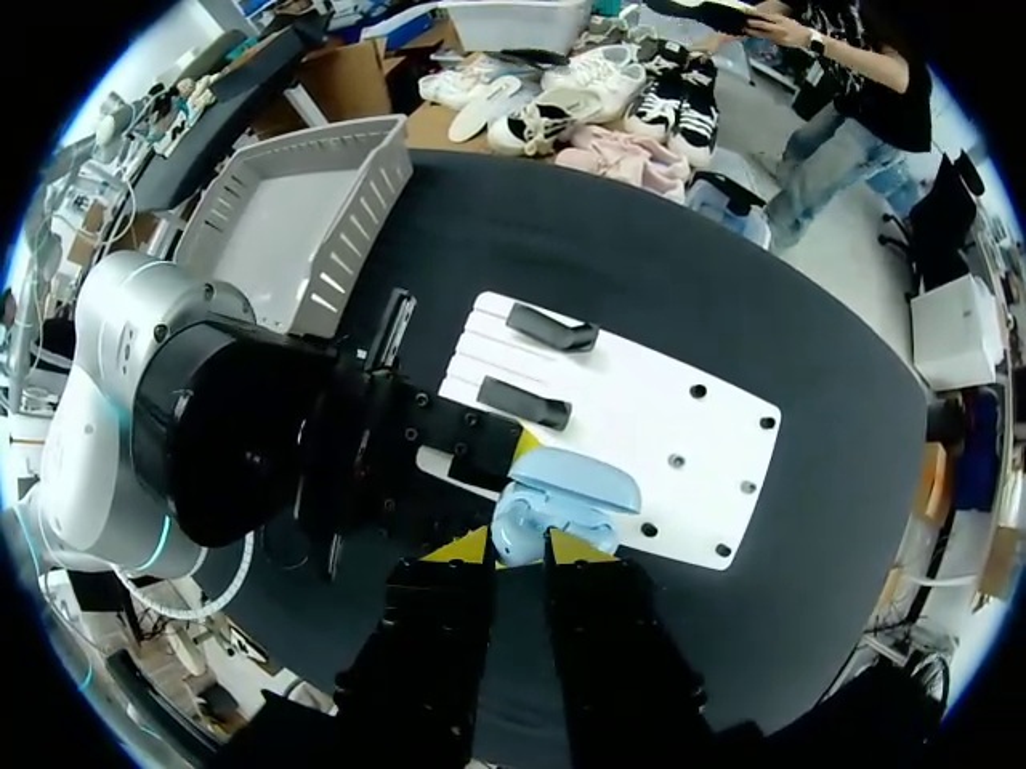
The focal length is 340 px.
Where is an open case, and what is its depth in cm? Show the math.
Location: (557, 499)
Edge pixels: (494, 511), (639, 489)
Size in the image = √((639 - 494)² + (511 - 489)²) = 147 px
Real size ≈ 4.9 cm
Depth = focal length · real size / size in the image = 340 · 4.9 / 147 = 11.3 cm
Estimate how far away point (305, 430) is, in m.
0.112
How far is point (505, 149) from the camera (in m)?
0.537
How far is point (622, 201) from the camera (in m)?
0.285
